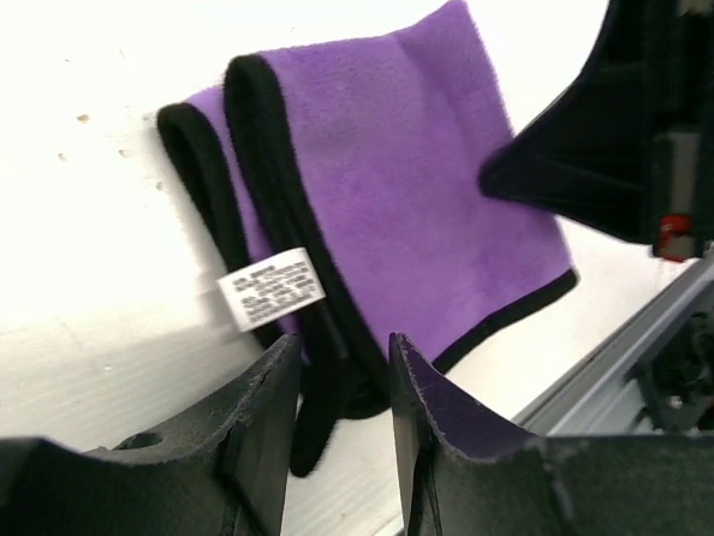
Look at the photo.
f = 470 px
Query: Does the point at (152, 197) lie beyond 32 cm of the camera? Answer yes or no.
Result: no
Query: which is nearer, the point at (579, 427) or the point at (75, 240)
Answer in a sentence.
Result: Looking at the point at (579, 427) and the point at (75, 240), the camera sits closer to the point at (75, 240).
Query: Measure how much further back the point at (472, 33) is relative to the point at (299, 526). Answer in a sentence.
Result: The depth of the point at (472, 33) minus the depth of the point at (299, 526) comes out to 3 cm.
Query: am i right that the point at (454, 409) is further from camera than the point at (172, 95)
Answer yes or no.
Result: no
